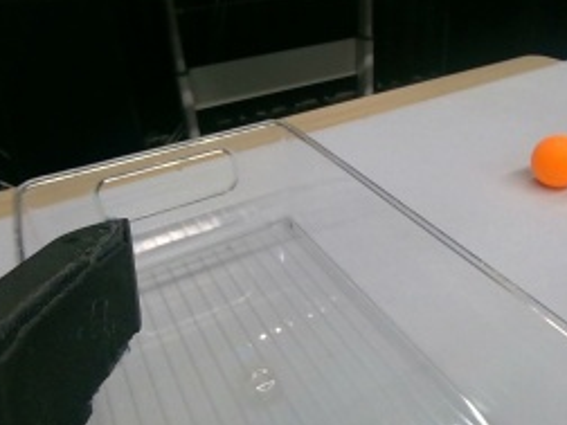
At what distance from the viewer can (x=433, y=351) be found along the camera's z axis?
0.822ft

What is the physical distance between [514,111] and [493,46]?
0.795m

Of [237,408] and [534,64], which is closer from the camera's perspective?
[237,408]

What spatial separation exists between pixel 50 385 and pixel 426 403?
0.198 metres

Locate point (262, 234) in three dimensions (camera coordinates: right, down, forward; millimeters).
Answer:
(-14, 16, 351)

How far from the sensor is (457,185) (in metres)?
0.387

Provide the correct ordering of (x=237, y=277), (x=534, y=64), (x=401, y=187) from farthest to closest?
(x=534, y=64) → (x=401, y=187) → (x=237, y=277)

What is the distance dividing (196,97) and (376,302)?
1611 millimetres

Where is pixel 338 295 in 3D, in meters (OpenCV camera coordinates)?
(0.034, 0.050, 0.292)

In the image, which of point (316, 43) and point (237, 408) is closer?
point (237, 408)

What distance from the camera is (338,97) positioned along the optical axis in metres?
2.358

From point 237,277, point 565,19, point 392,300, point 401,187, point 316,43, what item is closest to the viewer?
point 392,300

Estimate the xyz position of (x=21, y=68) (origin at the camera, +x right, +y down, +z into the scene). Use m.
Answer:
(-0.702, -0.389, 1.383)

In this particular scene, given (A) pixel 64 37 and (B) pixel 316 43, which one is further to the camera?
(B) pixel 316 43

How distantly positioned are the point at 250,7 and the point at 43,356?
1.952 metres

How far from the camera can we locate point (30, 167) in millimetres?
1546

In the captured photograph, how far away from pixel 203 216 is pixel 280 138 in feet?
0.316

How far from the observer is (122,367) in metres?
0.265

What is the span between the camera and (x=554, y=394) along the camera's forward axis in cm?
19.4

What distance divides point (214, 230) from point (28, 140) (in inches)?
53.01

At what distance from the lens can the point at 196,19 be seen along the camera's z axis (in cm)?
174.8

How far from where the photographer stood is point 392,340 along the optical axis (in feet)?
0.848

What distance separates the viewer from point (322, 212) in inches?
12.54
